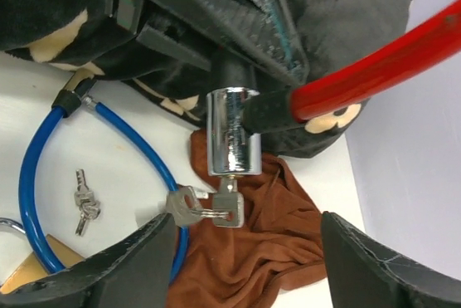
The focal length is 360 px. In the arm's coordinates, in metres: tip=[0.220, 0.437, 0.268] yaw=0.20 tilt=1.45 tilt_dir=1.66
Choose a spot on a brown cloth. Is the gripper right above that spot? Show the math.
Brown cloth: at (249, 261)
Going straight down, the gripper lands at: (58, 306)
Gap right in the image ≈ 0.199 m
Gap up in the image ≈ 0.074 m
Image right, in the arm's axes = (cos(yaw), sin(yaw)) = (cos(0.20), sin(0.20)) = (0.980, 0.199)
Image up, in the arm's axes = (-sin(yaw), cos(yaw)) = (-0.199, 0.980)
Move = gap right × image right + gap up × image up = 0.199 × (0.980, 0.199) + 0.074 × (-0.199, 0.980) = (0.180, 0.112) m
Goal = tip + move = (0.220, 0.437) + (0.180, 0.112) = (0.400, 0.549) m
Length of the move = √(0.180² + 0.112²) = 0.212 m
Lined up (within 0.02 m)? 0.212 ≥ 0.02, so no
